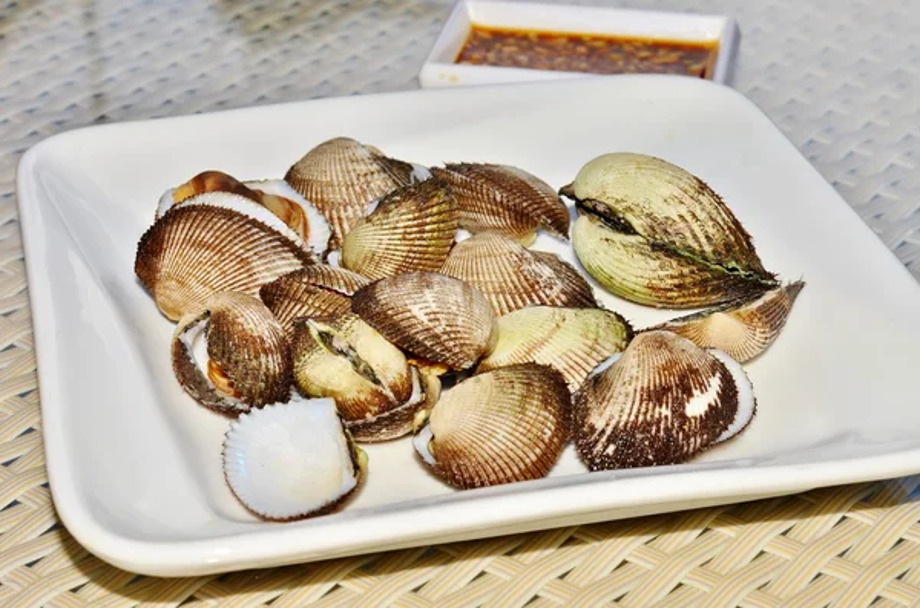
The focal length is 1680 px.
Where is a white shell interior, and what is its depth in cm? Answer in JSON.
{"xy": [289, 458], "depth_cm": 44.2}
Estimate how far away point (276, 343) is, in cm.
47.5
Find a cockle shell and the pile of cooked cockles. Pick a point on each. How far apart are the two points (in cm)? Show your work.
Cockle shell: pixel (661, 235), depth ≈ 52.2 cm
Pile of cooked cockles: pixel (453, 317), depth ≈ 47.6 cm
Difference across the image ≈ 6.9 cm
Depth difference = 52.2 - 47.6 = 4.6 cm
Straight-line distance = √(difference across the image² + depth difference²) = √(6.9² + 4.6²) = 8.3 cm
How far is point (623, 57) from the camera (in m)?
0.720
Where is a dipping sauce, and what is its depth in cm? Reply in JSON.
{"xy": [586, 52], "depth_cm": 72.6}
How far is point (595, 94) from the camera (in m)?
0.608
